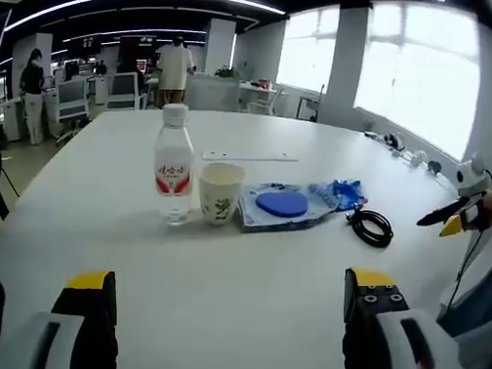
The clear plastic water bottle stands 17cm high.
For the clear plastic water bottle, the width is 5cm.
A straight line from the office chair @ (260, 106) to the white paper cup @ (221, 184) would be 280cm long.
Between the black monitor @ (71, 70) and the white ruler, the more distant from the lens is the black monitor.
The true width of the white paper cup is 6cm.
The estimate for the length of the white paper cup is 10cm.
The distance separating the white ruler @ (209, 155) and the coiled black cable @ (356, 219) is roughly 39cm.
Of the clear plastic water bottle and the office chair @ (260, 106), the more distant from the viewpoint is the office chair.
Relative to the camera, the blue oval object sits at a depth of 37cm.
